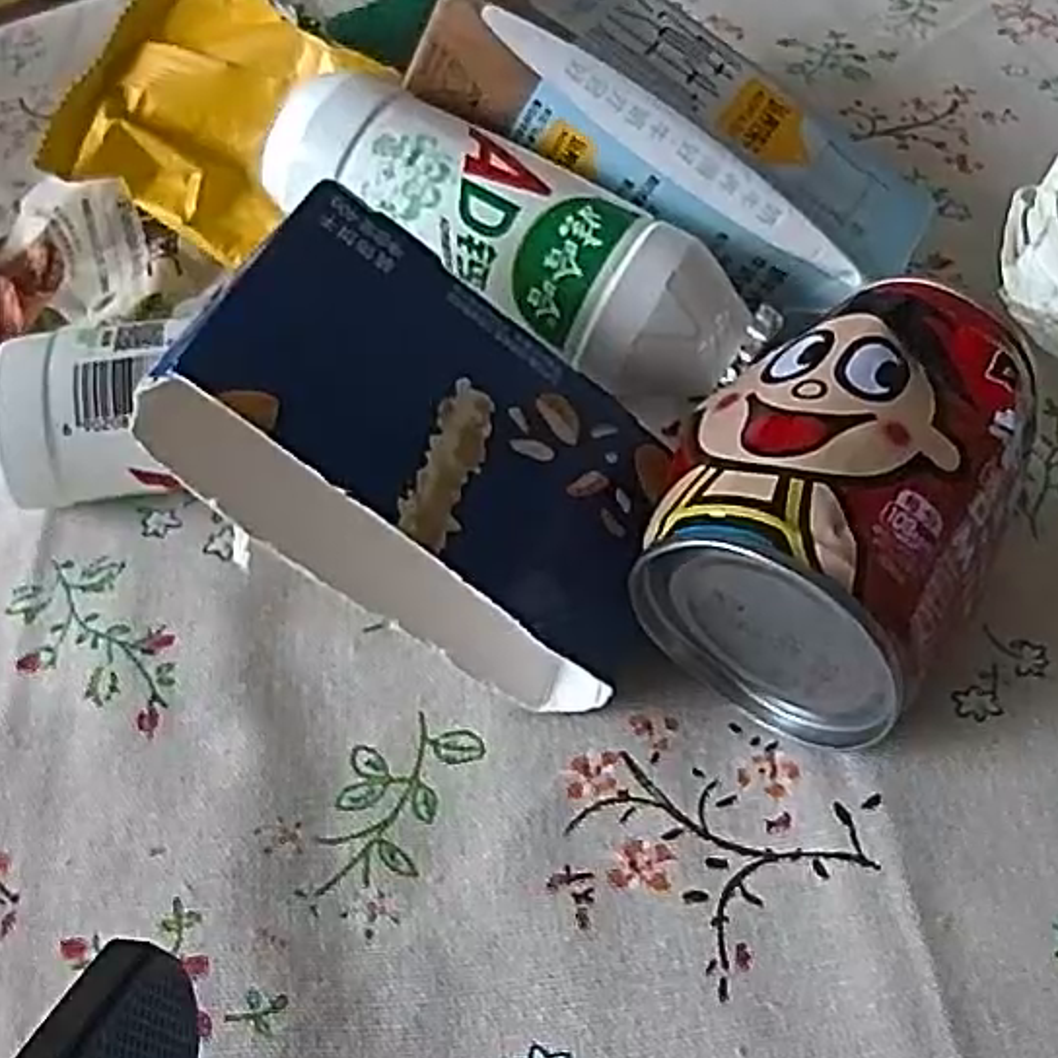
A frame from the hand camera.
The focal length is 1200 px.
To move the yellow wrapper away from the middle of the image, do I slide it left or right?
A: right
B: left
B
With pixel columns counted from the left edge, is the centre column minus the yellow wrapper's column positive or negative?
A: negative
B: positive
B
